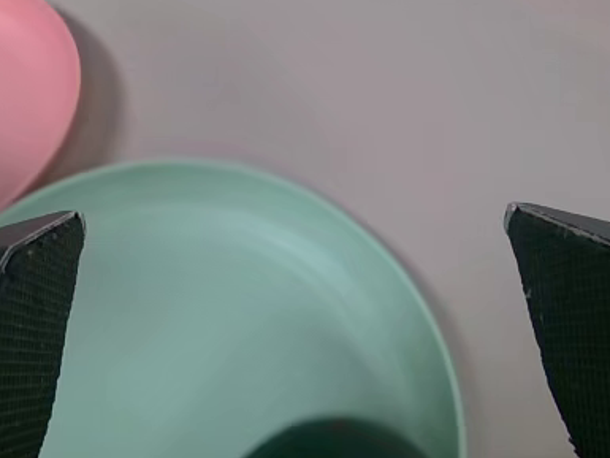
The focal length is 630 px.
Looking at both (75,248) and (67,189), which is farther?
(67,189)

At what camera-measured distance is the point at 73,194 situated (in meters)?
0.244

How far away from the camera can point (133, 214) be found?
25.5 centimetres

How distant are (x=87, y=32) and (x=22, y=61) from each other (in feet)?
0.134

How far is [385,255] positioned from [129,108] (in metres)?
0.143

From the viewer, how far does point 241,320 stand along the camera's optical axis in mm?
241

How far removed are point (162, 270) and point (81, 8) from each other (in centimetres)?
17.9

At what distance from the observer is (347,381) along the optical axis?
0.758ft

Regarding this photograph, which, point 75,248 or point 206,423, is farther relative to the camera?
point 206,423

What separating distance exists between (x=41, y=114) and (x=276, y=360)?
16.0cm

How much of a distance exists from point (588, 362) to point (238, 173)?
7.53 inches

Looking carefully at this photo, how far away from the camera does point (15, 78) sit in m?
0.294

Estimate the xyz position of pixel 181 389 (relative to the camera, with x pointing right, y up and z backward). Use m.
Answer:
(-0.045, -0.058, -0.225)

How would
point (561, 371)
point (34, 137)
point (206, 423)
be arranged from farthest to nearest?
1. point (34, 137)
2. point (206, 423)
3. point (561, 371)

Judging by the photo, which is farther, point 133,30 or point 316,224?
point 133,30

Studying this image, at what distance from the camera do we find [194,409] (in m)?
0.221

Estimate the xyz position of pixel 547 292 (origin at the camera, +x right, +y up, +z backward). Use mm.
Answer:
(34, -9, -94)

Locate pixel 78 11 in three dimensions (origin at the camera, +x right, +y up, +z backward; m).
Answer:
(-0.127, 0.122, -0.333)

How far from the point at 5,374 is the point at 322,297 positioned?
18.6 centimetres

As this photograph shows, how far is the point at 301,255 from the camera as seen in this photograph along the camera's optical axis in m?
0.256

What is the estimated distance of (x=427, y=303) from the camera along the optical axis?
10.01 inches

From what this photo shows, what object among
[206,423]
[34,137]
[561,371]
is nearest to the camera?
[561,371]

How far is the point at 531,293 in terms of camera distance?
100 mm
